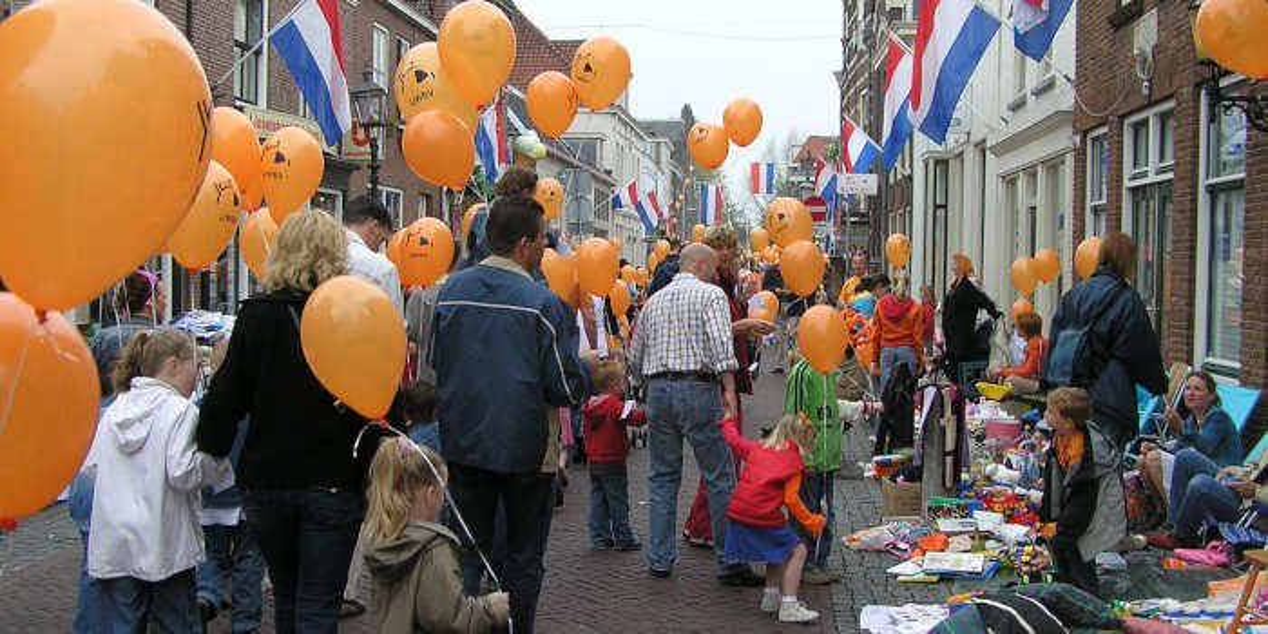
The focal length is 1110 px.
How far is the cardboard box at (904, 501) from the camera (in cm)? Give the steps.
Edges: (882, 498), (922, 499)
Actual size: about 28.7 cm
Apparent size = sqrt((922 - 882)^2 + (499 - 498)^2) = 40 px
Depth = focal length * actual size / apparent size = 1110 * 28.7 / 40 = 796.4 cm
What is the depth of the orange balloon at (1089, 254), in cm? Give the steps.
Edges: (1091, 236), (1082, 279)
Actual size: about 38.5 cm
Apparent size = sqrt((1091 - 1082)^2 + (279 - 236)^2) = 44 px
Depth = focal length * actual size / apparent size = 1110 * 38.5 / 44 = 971.2 cm
